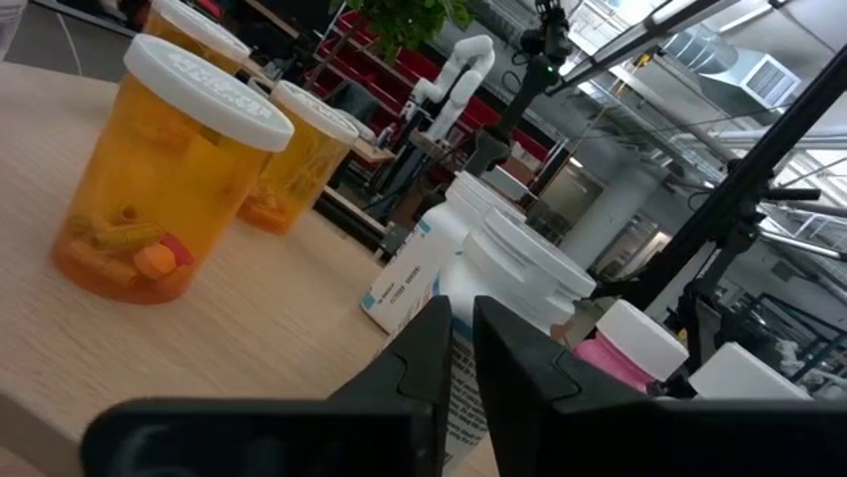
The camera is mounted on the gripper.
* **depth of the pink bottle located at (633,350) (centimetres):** 21
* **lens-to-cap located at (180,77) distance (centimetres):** 10
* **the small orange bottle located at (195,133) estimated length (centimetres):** 7
